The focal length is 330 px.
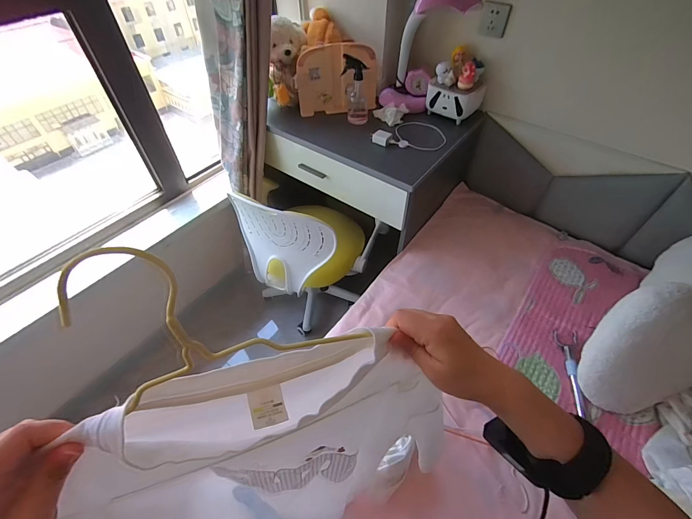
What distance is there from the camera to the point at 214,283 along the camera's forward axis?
151.0 cm

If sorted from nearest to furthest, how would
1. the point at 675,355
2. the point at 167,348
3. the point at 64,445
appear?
the point at 64,445 < the point at 675,355 < the point at 167,348

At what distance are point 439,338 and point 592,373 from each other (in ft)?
2.445

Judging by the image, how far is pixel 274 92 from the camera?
1.167 meters

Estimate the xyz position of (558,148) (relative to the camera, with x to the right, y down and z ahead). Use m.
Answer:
(0.755, -0.395, 1.183)

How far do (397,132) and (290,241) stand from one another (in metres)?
0.497

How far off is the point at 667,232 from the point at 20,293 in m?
1.945

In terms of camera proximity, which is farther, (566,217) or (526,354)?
(566,217)

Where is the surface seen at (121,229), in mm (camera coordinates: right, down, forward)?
(-789, -106, 1171)

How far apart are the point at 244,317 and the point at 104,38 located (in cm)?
111.3

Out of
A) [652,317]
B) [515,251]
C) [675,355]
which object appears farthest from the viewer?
[515,251]

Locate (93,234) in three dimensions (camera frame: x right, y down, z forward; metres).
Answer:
(-0.848, -0.085, 1.117)

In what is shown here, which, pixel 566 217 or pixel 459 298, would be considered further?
pixel 566 217

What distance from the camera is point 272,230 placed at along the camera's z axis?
1.091m

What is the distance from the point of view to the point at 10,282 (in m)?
1.000

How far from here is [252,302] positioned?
1.578 metres

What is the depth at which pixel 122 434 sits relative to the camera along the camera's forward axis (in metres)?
0.230

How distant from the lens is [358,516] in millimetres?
704

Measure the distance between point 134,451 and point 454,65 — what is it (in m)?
1.206

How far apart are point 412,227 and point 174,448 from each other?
38.04 inches

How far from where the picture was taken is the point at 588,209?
116.4cm

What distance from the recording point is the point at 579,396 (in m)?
0.846

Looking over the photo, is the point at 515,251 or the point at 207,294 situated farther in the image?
the point at 207,294
